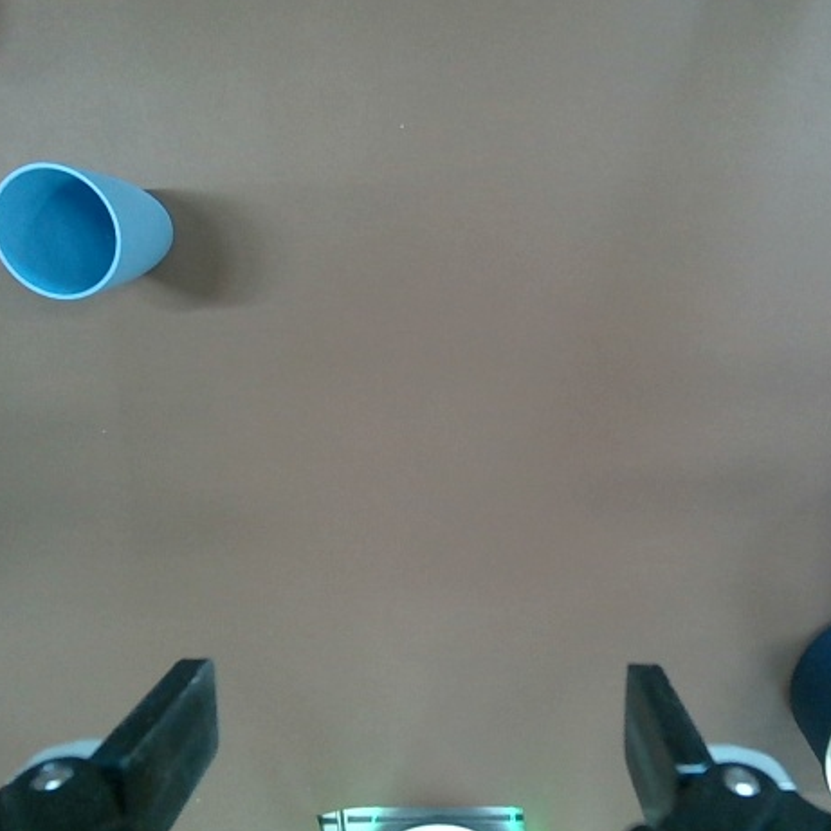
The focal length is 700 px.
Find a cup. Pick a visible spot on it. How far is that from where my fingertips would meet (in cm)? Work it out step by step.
Where the fingertips would meet: pixel (427, 680), depth ~ 16.4 cm
Cup: pixel (78, 233), depth ~ 48.2 cm
Ahead = object depth - fingertip depth = 48.2 - 16.4 = 31.8 cm
Right of the fingertips ~ -26.4 cm
Down from the fingertips ~ -19.4 cm
Straight-line distance = sqrt(ahead**2 + right**2 + down**2) = sqrt(31.8**2 + (-26.4)**2 + (-19.4)**2) = 45.7 cm
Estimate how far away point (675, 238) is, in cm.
51.1
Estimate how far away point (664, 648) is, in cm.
61.2
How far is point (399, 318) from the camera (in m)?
0.531
